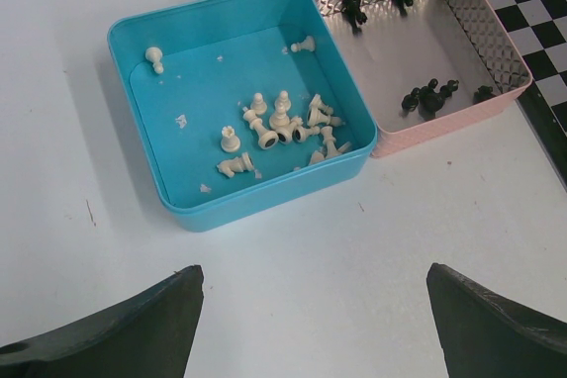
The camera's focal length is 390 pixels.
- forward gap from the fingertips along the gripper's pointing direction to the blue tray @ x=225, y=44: 30.7cm
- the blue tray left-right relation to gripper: left
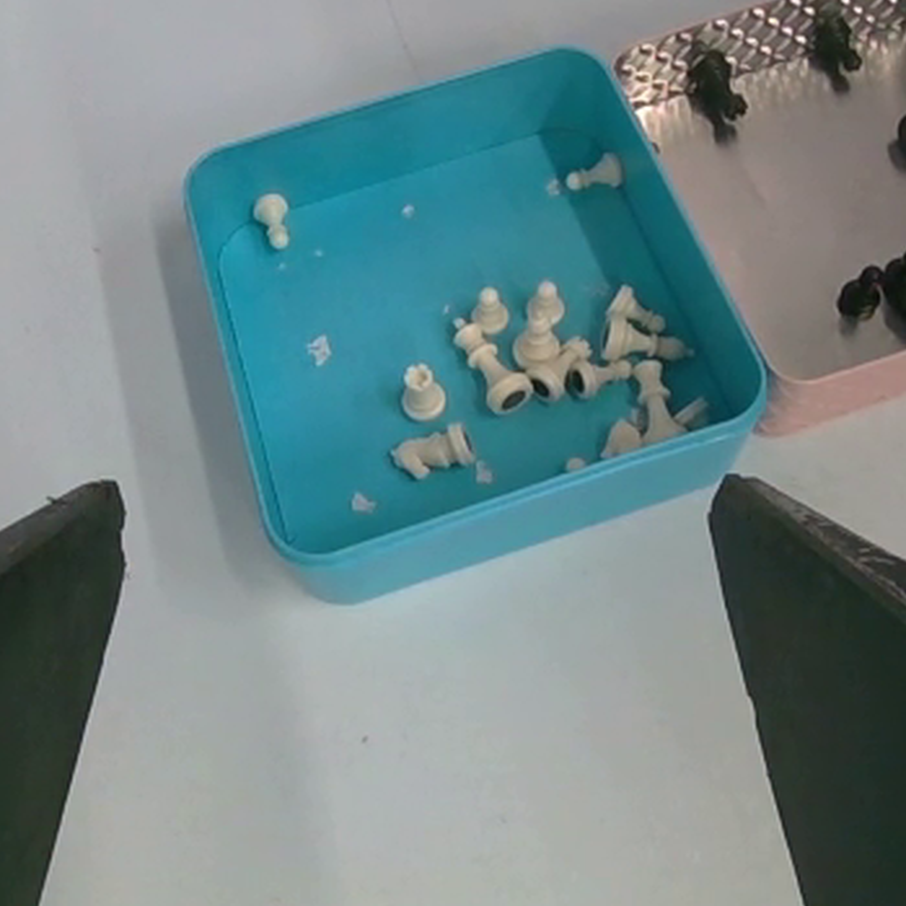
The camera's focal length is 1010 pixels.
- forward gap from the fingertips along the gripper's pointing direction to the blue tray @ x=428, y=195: 27.7cm
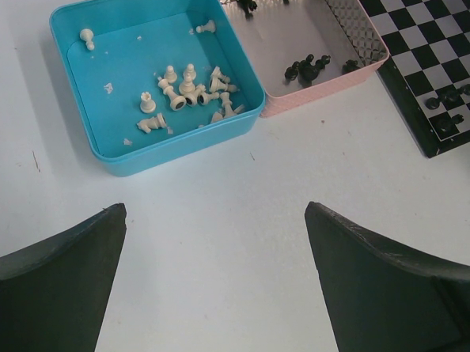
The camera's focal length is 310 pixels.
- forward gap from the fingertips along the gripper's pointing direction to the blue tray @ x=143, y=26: 30.7cm
